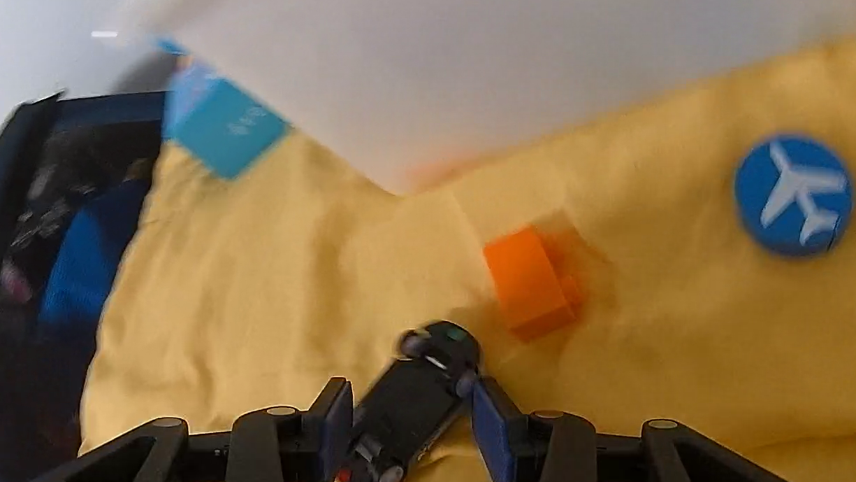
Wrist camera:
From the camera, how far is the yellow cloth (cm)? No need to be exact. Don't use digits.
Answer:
Ten centimetres
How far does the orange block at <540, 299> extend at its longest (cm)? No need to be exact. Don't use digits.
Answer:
Three centimetres
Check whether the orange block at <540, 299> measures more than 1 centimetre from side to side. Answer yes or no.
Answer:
Yes
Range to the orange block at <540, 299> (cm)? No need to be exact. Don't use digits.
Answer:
Fifteen centimetres
